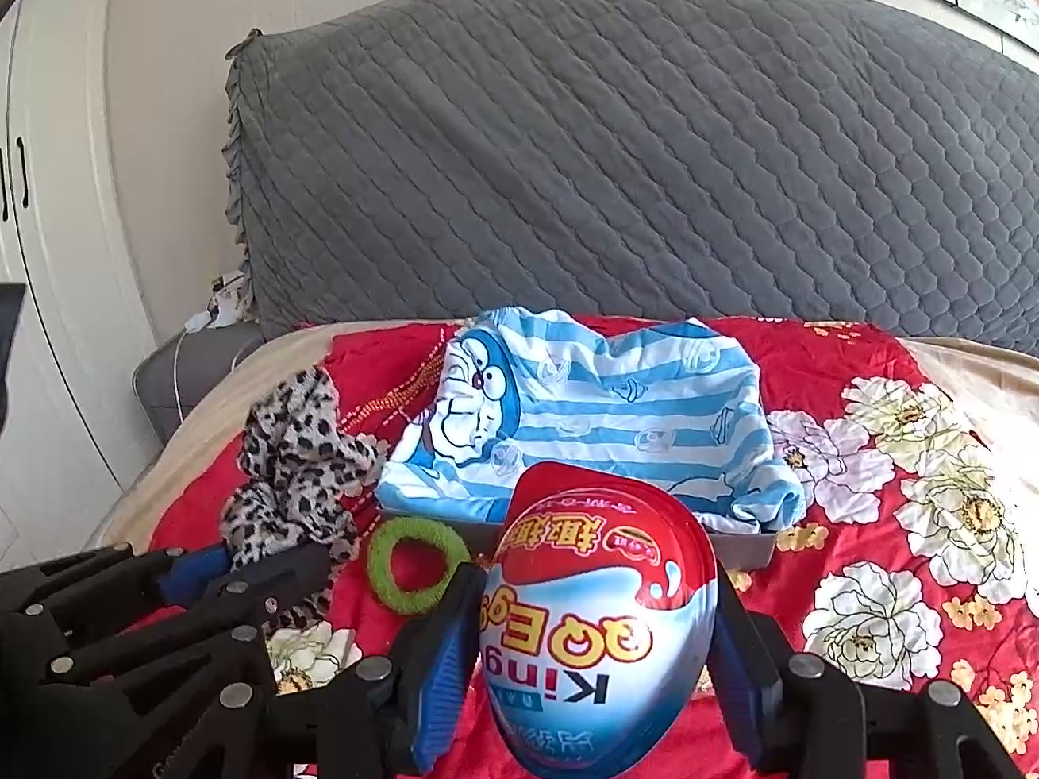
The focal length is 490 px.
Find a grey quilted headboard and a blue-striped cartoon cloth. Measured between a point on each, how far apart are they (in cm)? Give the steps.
Grey quilted headboard: pixel (625, 140), depth ≈ 59.6 cm
Blue-striped cartoon cloth: pixel (659, 405), depth ≈ 48.4 cm
Offset in the image plane ≈ 39.6 cm
Depth offset = 59.6 - 48.4 = 11.2 cm
Straight-line distance = √(offset in the image plane² + depth offset²) = √(39.6² + 11.2²) = 41.2 cm
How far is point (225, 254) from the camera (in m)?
0.979
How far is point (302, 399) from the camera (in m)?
0.155
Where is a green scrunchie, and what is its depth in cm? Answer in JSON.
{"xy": [408, 603], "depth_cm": 31.6}
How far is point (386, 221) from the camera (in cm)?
67.0
